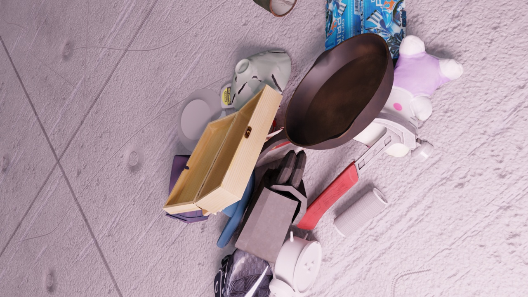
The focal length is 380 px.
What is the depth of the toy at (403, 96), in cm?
68.4
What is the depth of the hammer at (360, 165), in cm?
70.6
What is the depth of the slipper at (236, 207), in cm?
86.1
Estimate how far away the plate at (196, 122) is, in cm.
100.1
